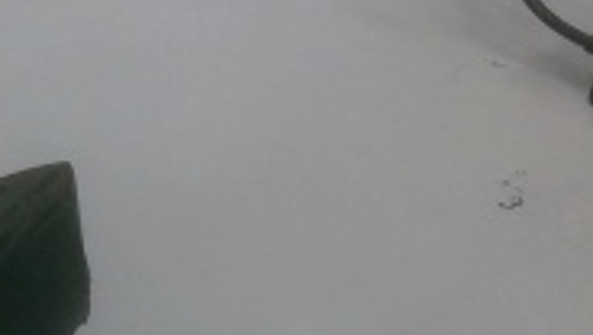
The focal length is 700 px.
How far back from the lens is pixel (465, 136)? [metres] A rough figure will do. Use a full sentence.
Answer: Pixel (465, 136) lies at roughly 0.30 m from the camera.
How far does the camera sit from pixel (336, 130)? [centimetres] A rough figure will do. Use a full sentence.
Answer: Measured from the camera, pixel (336, 130) is 29 cm away.
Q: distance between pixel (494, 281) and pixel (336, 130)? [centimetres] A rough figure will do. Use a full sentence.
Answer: The distance from pixel (494, 281) to pixel (336, 130) is 10 cm.
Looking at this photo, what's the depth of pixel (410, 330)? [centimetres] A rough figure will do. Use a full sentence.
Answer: Measured from the camera, pixel (410, 330) is 20 cm away.
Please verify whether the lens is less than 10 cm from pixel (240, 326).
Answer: no
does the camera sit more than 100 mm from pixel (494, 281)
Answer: yes
